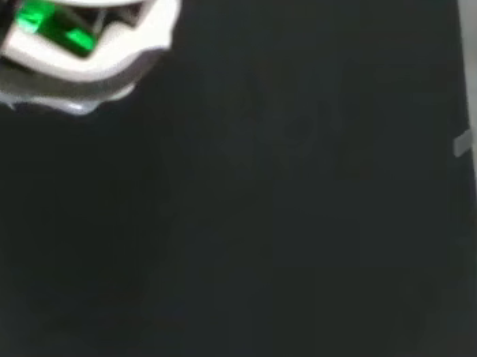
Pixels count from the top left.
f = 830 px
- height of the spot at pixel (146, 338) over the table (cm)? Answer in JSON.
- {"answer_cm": 0.0}
